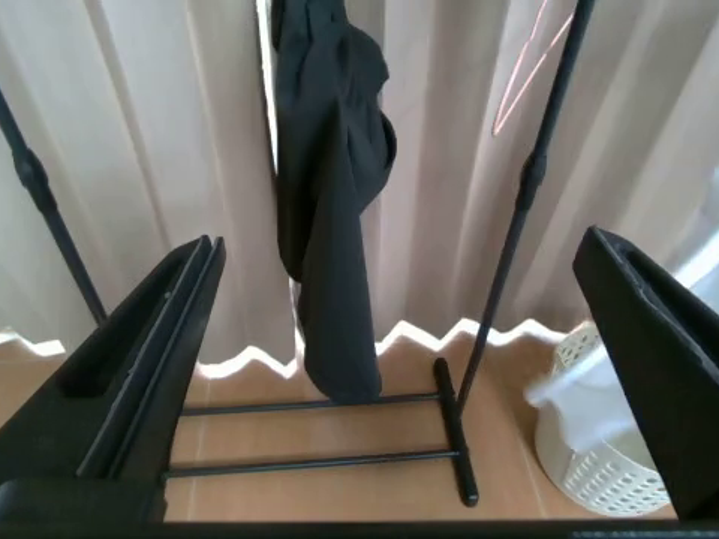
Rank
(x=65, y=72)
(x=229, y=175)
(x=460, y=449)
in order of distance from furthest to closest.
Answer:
1. (x=460, y=449)
2. (x=229, y=175)
3. (x=65, y=72)

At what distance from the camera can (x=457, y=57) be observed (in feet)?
2.989

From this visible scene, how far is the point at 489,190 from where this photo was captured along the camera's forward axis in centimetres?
112.1

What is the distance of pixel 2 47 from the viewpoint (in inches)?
32.01

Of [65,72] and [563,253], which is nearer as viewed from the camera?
[65,72]

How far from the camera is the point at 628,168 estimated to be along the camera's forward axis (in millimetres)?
1087

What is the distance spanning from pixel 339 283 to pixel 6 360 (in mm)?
1342

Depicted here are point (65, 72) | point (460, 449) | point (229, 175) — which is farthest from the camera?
point (460, 449)

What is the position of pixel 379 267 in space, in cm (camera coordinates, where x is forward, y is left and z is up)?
(123.6, -5.1, 0.7)

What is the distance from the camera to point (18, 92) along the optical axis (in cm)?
87.1

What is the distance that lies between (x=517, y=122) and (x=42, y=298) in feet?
4.085

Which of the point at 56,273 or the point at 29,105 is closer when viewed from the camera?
the point at 29,105

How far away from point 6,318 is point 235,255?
2.342 feet

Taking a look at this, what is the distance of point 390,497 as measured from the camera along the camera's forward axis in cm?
118.8

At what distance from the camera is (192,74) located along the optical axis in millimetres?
864

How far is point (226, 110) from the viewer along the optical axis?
3.021 ft

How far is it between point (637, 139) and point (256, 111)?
31.30 inches

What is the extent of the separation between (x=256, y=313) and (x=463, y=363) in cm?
62.5

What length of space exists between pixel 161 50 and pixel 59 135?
0.931ft

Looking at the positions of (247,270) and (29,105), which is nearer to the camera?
(29,105)

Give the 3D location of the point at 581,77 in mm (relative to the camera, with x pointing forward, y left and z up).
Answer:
(937, -430, 373)

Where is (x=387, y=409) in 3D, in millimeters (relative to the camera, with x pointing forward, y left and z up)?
(1355, -76, -387)

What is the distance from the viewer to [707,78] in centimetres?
93.2
